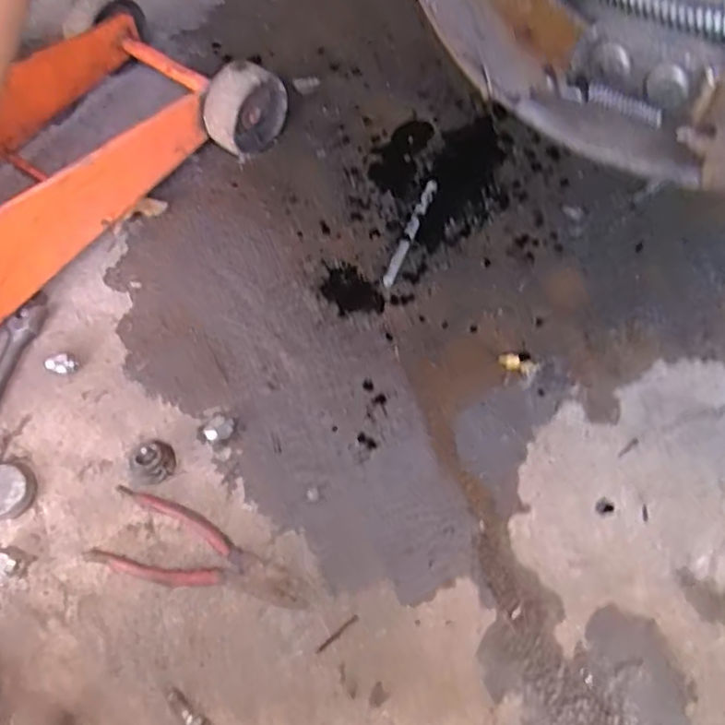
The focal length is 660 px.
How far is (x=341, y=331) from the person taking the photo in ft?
2.199

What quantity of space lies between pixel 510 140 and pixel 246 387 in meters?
0.429

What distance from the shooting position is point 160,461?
599 mm

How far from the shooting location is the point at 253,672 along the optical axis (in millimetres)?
532

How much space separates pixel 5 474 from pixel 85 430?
0.251 ft

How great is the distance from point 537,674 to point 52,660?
0.392 meters

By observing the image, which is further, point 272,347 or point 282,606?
point 272,347

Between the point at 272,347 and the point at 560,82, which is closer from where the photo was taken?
the point at 560,82

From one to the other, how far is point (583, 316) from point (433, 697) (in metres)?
0.384

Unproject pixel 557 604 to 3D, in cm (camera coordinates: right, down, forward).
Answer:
(16.5, 20.4, 55.3)

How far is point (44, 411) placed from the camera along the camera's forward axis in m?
0.637

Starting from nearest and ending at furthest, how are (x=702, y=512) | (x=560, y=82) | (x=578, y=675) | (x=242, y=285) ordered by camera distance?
1. (x=560, y=82)
2. (x=578, y=675)
3. (x=702, y=512)
4. (x=242, y=285)

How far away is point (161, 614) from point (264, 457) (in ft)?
0.518

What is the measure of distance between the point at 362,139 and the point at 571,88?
0.579 meters

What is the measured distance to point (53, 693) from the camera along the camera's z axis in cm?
51.1

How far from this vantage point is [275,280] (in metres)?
0.689

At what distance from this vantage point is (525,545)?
22.54 inches

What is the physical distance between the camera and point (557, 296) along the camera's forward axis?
67.7cm

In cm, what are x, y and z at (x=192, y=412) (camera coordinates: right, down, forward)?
(-16.4, 4.8, 63.0)

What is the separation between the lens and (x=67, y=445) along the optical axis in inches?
24.27

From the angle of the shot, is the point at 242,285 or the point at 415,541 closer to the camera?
the point at 415,541

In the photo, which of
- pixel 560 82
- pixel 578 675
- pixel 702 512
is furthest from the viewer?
pixel 702 512

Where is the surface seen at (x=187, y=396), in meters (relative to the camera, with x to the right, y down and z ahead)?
(-0.170, 0.033, 0.636)
